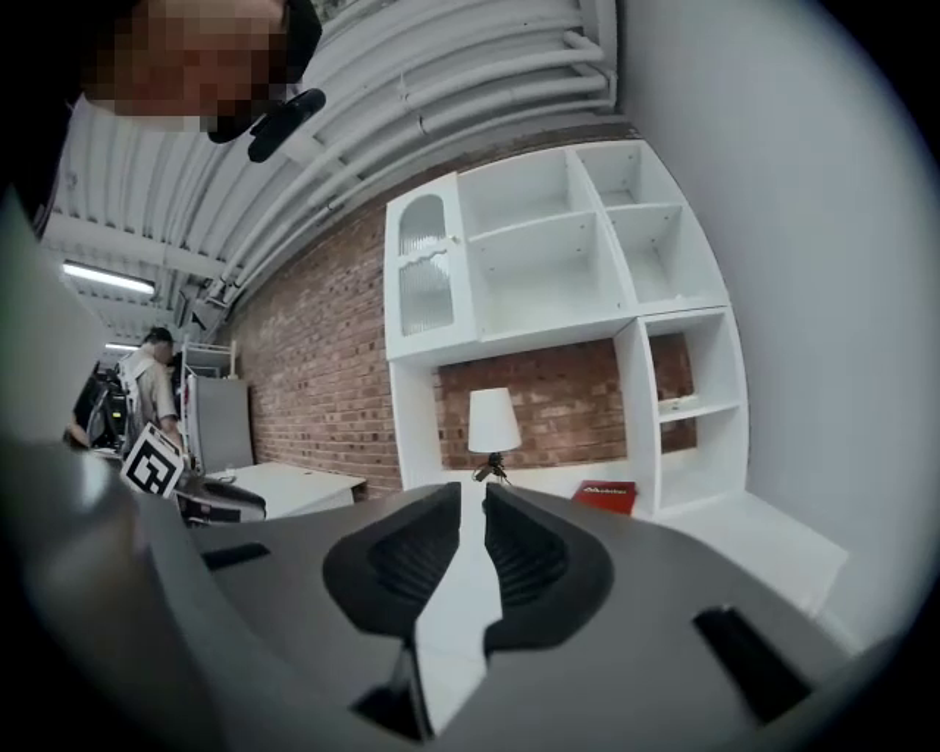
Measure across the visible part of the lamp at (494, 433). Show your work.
Actual size ≈ 14.2 cm
Opposite edges: (469, 435), (519, 432)
Apparent size = √((519 − 469)² + (435 − 432)²) = 50 px
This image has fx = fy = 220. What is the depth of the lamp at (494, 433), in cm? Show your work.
Distance from the camera = focal length × actual size / apparent size = 220 × 14.2 / 50 = 62.5 cm
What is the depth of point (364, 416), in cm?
110.4
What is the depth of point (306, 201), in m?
1.101
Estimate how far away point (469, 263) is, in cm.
60.7
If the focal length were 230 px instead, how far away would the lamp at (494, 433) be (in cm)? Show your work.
Distance from the camera = focal length × actual size / apparent size = 230 × 14.2 / 50 = 65.3 cm
